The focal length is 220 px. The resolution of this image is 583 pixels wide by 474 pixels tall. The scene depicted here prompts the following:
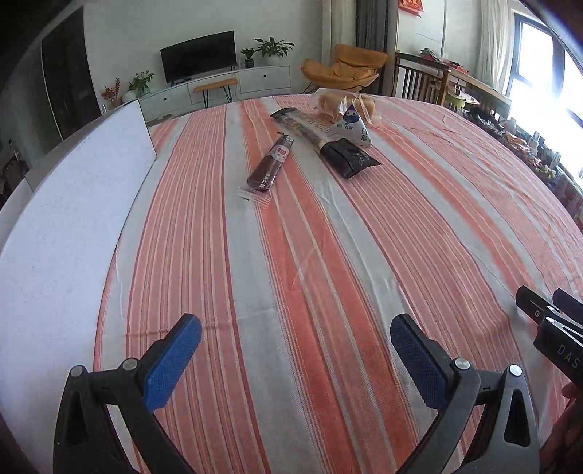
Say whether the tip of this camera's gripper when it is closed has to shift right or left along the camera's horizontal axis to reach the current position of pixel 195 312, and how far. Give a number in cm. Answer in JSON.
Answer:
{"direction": "left", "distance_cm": 6.2}

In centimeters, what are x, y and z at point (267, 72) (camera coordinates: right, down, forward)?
(-31.2, -204.1, 195.8)

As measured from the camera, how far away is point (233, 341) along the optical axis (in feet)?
0.390

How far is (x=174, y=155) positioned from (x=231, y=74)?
249.0cm

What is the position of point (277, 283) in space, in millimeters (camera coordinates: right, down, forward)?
(-11, 21, 142)

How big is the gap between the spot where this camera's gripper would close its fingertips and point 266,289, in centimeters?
2.2

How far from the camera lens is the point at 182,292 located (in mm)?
138

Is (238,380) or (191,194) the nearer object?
(238,380)

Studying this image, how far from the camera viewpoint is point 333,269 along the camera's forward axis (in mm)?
148

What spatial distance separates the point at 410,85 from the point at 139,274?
2493 mm

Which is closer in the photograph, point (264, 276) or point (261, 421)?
point (261, 421)

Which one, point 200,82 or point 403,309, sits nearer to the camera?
point 403,309

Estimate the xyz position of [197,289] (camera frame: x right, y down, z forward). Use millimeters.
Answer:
(-65, 26, 140)

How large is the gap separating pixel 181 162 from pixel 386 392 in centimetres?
31.9

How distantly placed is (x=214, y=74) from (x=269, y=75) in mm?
651

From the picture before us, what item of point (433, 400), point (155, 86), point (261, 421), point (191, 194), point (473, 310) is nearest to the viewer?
point (433, 400)

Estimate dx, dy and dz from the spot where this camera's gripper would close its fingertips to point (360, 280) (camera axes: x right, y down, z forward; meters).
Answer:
(0.043, -0.015, 0.012)

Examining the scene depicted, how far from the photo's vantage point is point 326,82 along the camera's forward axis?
4.822 feet

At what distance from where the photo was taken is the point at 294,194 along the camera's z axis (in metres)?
0.198

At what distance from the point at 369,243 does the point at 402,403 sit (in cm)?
11.3

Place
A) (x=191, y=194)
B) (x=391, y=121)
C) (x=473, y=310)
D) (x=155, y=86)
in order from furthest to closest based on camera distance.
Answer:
(x=155, y=86), (x=391, y=121), (x=191, y=194), (x=473, y=310)

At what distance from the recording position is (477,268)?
0.143m

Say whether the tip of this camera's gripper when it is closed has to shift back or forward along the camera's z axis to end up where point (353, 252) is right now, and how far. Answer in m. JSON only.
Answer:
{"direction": "forward", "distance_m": 0.026}

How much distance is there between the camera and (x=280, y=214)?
18.1cm

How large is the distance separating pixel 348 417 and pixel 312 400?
0.022 meters

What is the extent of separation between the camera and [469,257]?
14.9 centimetres

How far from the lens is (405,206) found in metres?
0.187
